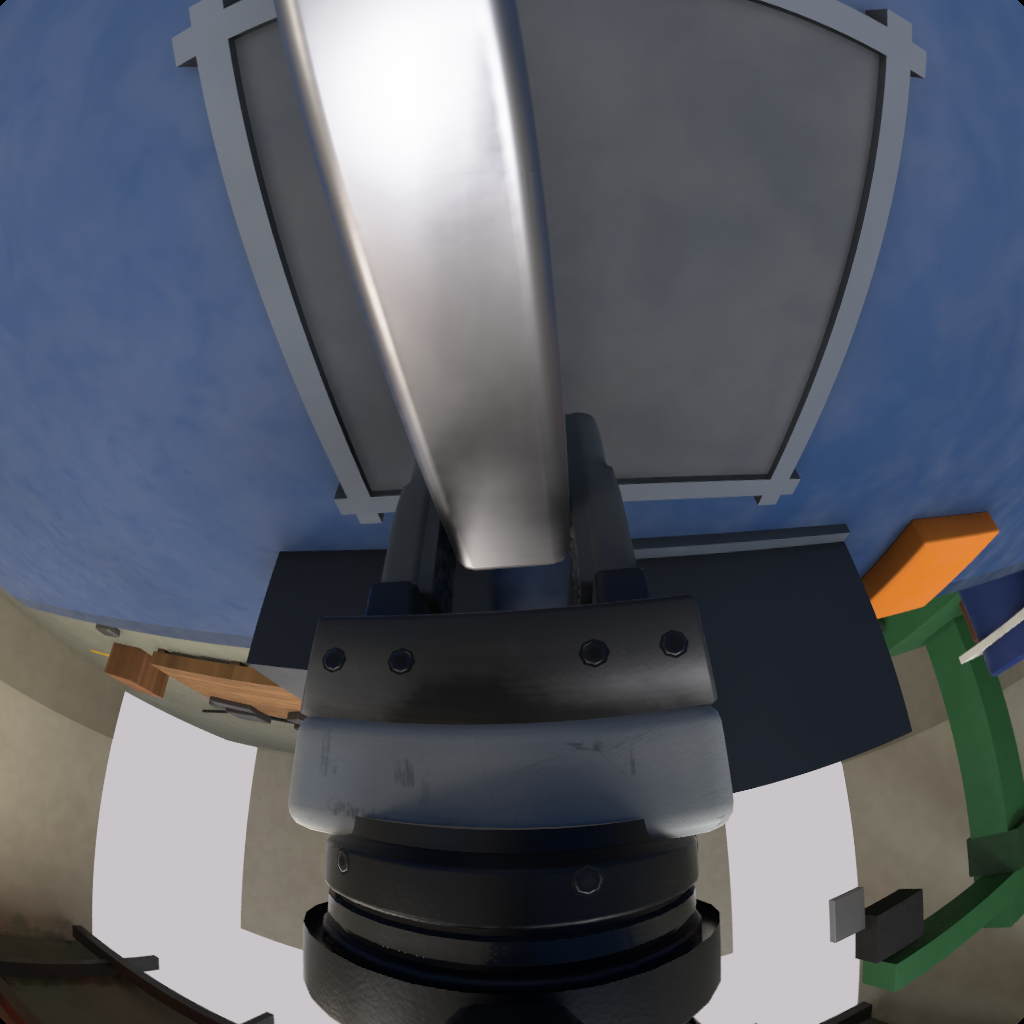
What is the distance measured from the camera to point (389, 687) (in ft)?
0.212

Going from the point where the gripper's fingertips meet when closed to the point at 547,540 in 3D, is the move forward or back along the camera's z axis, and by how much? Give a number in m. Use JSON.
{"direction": "back", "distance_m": 0.029}

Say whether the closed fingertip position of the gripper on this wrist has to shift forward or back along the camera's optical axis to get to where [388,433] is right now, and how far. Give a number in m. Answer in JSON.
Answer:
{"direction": "forward", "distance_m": 0.048}

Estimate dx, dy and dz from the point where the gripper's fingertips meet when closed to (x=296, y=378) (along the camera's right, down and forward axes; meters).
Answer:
(-0.083, -0.030, 0.020)

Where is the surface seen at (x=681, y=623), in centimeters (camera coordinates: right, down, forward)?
(2.8, 1.8, 6.5)

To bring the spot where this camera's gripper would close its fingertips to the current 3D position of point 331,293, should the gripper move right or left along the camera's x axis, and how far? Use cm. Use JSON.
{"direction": "left", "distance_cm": 6.1}

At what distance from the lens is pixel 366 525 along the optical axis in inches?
9.38

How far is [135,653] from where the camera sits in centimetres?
318.8

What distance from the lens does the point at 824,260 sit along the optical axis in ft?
0.359

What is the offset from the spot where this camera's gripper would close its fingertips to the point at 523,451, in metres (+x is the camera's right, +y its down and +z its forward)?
(0.003, 0.010, -0.050)

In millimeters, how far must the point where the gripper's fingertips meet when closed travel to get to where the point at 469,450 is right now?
52

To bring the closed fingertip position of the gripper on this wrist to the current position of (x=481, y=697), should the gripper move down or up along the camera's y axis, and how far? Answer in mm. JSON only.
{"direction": "down", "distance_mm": 50}

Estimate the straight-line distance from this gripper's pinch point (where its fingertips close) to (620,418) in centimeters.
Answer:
6.5

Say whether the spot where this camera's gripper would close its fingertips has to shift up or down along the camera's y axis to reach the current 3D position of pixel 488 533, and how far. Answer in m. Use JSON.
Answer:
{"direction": "down", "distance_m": 0.026}

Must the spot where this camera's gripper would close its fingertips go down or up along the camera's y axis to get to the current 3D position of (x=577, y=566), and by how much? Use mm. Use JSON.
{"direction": "down", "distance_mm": 33}

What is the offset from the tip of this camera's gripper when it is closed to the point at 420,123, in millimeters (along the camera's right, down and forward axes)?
(-10, -25, -92)

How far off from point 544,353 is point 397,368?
0.92 inches

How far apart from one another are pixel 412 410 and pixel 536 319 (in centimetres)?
2.6

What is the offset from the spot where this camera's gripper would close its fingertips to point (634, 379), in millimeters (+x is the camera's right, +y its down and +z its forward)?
(48, -30, 28)

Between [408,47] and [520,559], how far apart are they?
0.102m
